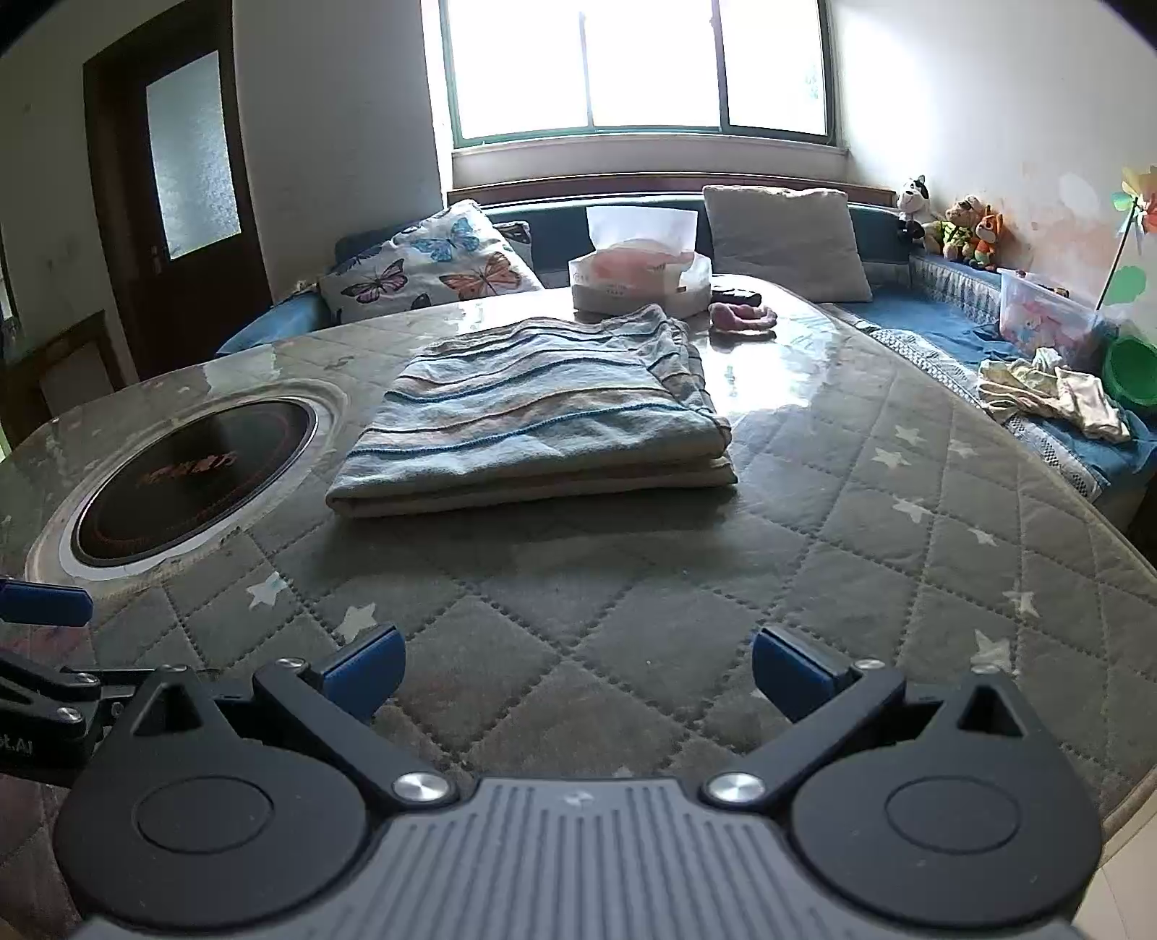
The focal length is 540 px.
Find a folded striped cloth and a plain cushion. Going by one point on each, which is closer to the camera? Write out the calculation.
Folded striped cloth: pixel (539, 416), depth ≈ 27.7 cm
Plain cushion: pixel (784, 241), depth ≈ 167.5 cm
Comparison: 27.7 < 167.5
Closer to the camera: folded striped cloth
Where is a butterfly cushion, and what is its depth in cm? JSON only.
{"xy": [433, 263], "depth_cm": 151.4}
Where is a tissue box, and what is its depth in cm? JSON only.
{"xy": [641, 283], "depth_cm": 47.5}
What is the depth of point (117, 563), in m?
0.25
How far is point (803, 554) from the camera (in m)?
0.21
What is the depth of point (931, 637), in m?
0.17
